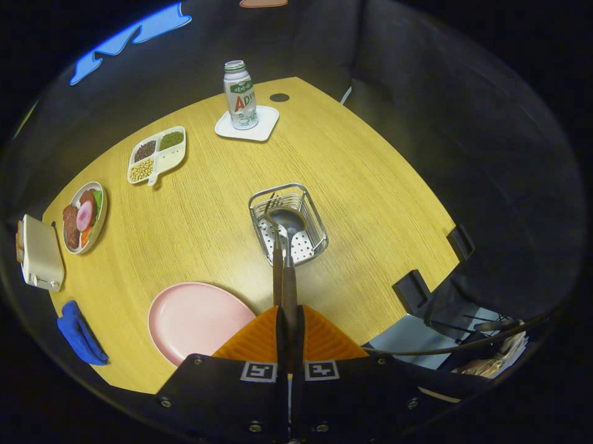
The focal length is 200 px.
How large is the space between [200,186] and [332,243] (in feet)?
0.892

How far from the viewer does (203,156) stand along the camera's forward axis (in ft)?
1.233

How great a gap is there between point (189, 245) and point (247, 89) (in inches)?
14.44

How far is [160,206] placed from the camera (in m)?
0.320

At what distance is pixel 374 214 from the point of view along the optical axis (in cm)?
35.4

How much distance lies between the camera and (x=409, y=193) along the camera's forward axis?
383mm

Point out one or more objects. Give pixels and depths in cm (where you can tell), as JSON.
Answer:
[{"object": "square wire cutlery holder", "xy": [302, 248]}, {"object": "pink plate", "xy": [195, 317], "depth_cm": 24.5}]

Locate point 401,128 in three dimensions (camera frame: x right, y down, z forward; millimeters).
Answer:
(413, -422, 613)

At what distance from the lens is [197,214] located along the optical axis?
1.060 feet

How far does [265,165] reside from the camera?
37.9 cm

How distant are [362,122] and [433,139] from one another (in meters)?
0.308

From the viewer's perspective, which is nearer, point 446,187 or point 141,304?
point 141,304

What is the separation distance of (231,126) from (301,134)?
17.2 cm

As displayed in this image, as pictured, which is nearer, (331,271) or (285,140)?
(331,271)

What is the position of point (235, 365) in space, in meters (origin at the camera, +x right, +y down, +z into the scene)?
(-0.026, 0.071, 0.060)

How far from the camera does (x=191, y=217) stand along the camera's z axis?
319 millimetres

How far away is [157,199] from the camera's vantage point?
325mm

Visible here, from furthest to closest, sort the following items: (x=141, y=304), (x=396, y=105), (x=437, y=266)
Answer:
(x=396, y=105) → (x=437, y=266) → (x=141, y=304)
